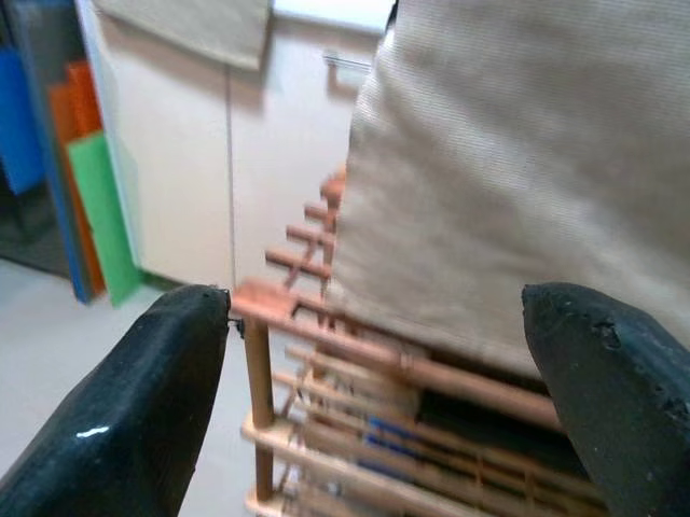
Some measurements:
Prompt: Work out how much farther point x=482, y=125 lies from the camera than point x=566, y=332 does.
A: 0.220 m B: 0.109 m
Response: B

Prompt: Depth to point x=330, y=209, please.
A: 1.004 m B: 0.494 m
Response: B

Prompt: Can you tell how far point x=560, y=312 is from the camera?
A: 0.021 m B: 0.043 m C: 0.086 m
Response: C

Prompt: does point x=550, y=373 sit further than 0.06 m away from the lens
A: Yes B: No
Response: A

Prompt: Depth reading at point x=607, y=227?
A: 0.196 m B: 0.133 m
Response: A

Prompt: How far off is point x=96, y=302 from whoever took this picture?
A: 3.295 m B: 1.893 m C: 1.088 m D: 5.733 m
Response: C

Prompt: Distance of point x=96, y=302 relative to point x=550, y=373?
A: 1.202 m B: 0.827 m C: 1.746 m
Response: A

